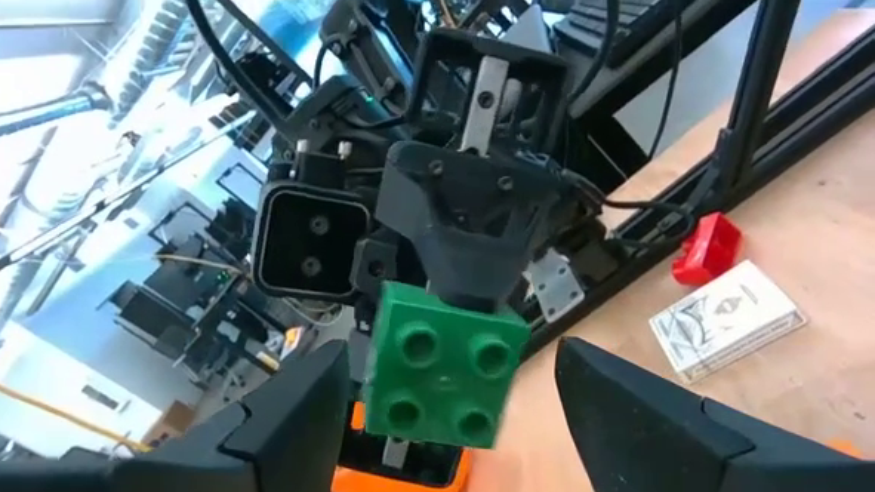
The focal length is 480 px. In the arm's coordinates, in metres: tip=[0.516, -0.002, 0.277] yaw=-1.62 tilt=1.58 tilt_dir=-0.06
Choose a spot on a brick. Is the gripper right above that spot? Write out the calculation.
Brick: at (438, 362)
Where the gripper would land: (449, 353)
Offset right in the image ≈ 0.000 m
Offset up in the image ≈ -0.009 m
Image right, in the arm's axes = (cos(yaw), sin(yaw)) = (cos(-1.62), sin(-1.62)) = (-0.049, -0.999)
Image up, in the arm's axes = (-sin(yaw), cos(yaw)) = (0.999, -0.049)
Move = offset right × image right + offset up × image up = 0.000 × (-0.049, -0.999) + (-0.009) × (0.999, -0.049) = (-0.009, 0.000) m
Goal = tip + move = (0.516, -0.002) + (-0.009, 0.000) = (0.507, -0.002) m
Distance to move = √((-0.009)² + 0.000²) = 0.009 m
Lined up (within 0.02 m)? 0.009 < 0.02, so yes
